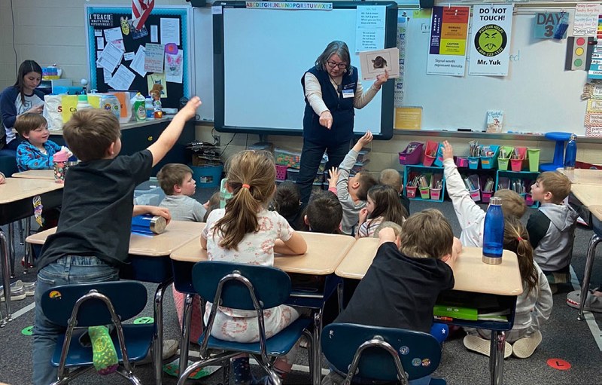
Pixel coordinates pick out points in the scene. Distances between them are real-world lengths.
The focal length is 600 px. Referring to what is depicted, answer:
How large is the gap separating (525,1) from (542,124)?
1150 mm

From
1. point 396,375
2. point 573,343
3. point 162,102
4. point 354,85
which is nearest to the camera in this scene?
point 396,375

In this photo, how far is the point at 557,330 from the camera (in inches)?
123

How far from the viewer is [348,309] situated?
1866mm

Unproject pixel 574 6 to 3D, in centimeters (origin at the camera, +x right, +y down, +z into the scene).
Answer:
(246, -167, 544)

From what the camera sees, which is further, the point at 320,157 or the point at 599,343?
the point at 320,157

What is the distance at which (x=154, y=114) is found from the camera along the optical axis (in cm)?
615

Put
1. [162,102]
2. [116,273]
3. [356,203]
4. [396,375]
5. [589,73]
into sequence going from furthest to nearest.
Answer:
[162,102] > [589,73] > [356,203] > [116,273] > [396,375]

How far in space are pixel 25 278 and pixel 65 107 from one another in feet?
5.32

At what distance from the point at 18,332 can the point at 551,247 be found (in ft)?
9.67

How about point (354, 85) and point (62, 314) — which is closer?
point (62, 314)

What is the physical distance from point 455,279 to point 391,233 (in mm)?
376

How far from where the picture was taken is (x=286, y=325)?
2168mm

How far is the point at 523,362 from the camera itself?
2781mm

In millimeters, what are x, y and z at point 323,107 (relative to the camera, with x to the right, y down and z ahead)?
(155, -573, 4070)

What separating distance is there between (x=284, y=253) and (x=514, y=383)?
1.20 m

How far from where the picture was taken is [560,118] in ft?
18.6

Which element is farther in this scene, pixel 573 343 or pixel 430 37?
pixel 430 37

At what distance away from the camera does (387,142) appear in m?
6.13

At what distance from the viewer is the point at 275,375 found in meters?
2.01

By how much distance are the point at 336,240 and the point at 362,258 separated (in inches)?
9.9

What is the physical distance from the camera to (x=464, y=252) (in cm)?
227

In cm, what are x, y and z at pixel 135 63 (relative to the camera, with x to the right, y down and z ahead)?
(-180, -140, 659)
